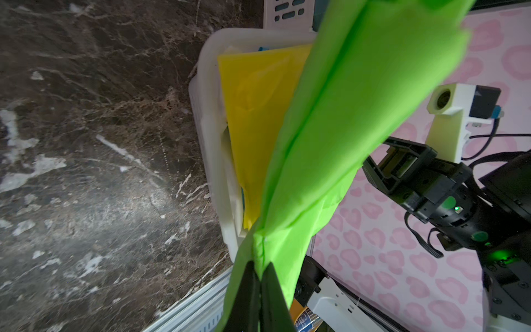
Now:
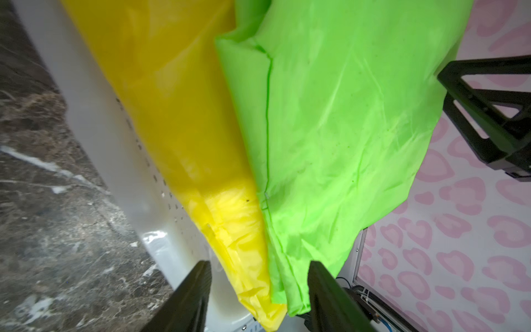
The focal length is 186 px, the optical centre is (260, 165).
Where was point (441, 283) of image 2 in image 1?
[367, 254]
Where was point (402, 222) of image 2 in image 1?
[342, 211]
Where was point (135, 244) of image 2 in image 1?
[164, 216]
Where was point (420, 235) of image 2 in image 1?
[354, 219]
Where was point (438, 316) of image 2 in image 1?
[366, 279]
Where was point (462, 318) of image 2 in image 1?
[380, 276]
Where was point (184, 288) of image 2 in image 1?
on the gripper
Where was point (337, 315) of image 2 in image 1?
on the gripper
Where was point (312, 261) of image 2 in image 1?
on the gripper
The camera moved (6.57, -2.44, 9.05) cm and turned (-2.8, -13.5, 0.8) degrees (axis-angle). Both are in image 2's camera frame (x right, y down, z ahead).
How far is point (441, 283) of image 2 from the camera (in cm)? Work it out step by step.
Match in image 1: (367, 254)
Lens distortion: small, but non-square pixels can throw off triangulation
Depth ≈ 47.4 cm
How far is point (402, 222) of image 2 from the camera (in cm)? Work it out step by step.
Match in image 1: (342, 211)
Lens distortion: small
Without the rotation = (342, 211) rotated by (2.8, 13.5, -0.8) degrees = (401, 206)
Disparity in y = 206 − 222 = -16 px
Pixels from centre = 206 − 165 = 41 px
Depth = (focal length × move down − pixels from centre × move ahead) / disparity = (186 × (-2.44) − 41 × 9.05) / (-16) = (-453.84 − 371.05) / (-16) = -824.89 / (-16) = 51.6 cm
